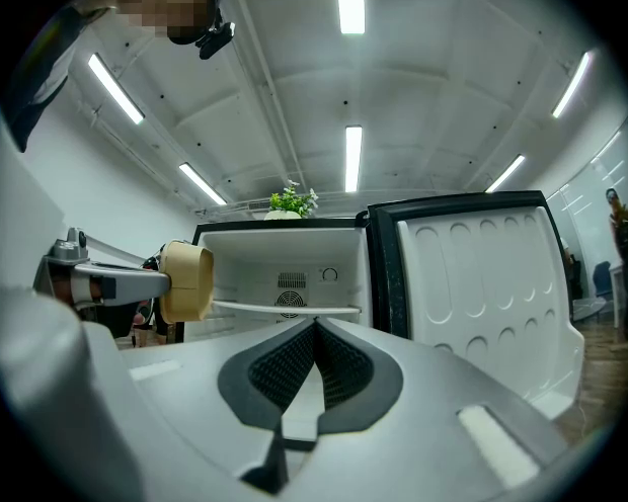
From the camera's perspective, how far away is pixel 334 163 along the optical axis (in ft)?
9.361

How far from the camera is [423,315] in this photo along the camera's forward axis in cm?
17.4

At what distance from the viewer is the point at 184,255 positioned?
0.499ft

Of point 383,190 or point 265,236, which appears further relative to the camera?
point 383,190

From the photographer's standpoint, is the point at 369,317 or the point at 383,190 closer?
the point at 369,317

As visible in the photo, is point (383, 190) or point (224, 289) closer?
point (224, 289)

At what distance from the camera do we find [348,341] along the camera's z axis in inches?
3.00

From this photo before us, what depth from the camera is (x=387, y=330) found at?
0.620 feet

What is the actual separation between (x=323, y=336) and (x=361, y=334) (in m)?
0.026

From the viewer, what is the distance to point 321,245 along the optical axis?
0.355 m

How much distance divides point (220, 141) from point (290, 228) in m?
3.104

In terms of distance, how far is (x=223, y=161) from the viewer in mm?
2552

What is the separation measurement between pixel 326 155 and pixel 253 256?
9.684 feet

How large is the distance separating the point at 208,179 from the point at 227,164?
752 millimetres

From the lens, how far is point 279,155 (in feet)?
8.126

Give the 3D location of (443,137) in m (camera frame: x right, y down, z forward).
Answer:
(2.423, -2.130, 1.909)

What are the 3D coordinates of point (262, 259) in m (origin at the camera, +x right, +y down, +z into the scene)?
(-0.158, 0.027, 0.460)

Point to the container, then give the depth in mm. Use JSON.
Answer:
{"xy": [187, 282], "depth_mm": 148}
